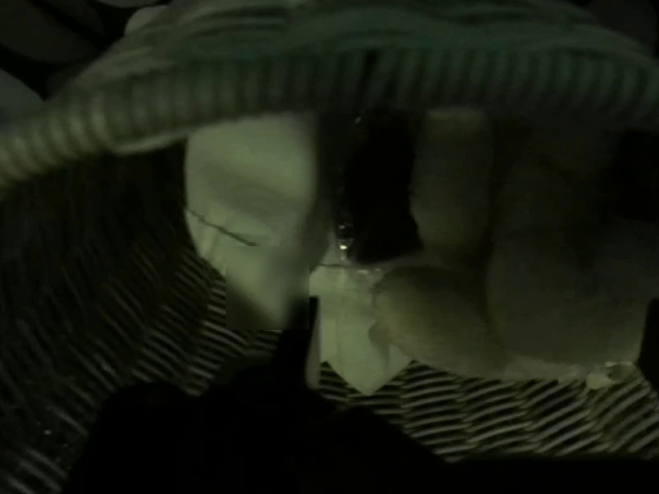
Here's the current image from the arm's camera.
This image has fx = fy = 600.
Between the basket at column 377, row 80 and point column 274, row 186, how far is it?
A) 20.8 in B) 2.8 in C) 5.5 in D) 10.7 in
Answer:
C
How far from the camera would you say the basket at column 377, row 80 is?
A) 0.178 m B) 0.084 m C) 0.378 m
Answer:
B
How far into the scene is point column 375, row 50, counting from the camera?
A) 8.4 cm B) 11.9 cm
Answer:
A
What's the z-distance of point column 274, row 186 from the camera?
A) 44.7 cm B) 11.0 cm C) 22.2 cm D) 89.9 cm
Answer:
C
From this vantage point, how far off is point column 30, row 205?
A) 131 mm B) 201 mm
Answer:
B
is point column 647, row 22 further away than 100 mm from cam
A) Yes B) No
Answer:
A
